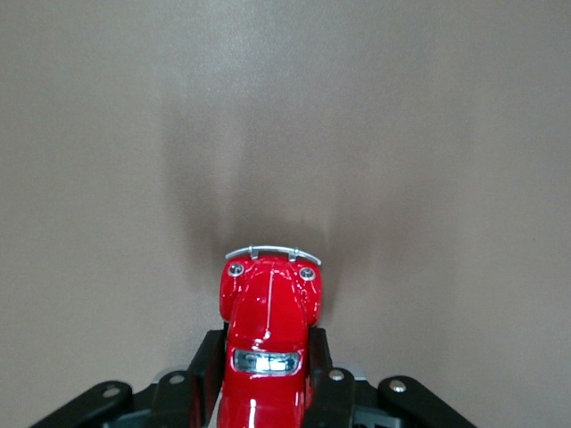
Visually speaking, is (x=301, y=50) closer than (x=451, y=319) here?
Yes

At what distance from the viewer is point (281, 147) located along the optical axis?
0.501 ft

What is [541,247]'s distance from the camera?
16.3cm

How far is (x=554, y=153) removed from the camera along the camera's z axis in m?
0.16

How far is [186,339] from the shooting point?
0.546 feet

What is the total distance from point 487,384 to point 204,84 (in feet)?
0.66

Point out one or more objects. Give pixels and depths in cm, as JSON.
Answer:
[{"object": "beetle", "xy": [267, 343], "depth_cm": 12.9}]

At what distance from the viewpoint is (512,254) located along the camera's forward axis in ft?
0.54

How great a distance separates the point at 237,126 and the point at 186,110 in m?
0.02

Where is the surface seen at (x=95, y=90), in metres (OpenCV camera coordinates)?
(-0.082, -0.055, 0.147)

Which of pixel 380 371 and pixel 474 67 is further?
pixel 380 371

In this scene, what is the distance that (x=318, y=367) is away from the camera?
0.411ft

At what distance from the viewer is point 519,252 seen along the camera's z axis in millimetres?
164

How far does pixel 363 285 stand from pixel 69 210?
0.458 feet

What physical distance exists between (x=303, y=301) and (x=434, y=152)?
0.09m

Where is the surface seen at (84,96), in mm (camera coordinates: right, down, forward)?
(-88, -52, 147)

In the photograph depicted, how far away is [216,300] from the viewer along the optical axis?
16.3 centimetres
